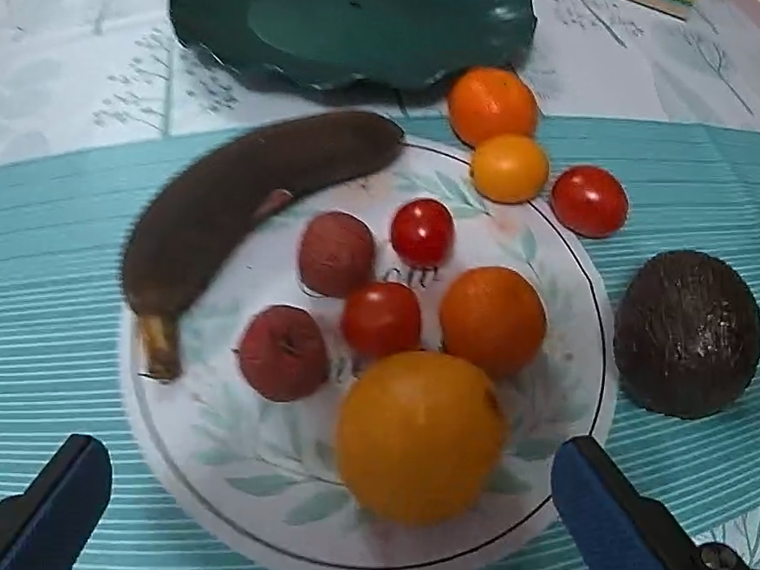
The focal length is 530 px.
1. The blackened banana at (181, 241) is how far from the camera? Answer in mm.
roughly 196 mm
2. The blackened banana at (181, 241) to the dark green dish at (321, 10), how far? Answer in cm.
roughly 21.5 cm
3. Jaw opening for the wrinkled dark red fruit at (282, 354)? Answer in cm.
roughly 2.9 cm
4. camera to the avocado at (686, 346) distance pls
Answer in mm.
roughly 147 mm
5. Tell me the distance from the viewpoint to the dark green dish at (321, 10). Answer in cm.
roughly 32.1 cm
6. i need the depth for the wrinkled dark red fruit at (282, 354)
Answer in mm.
roughly 172 mm
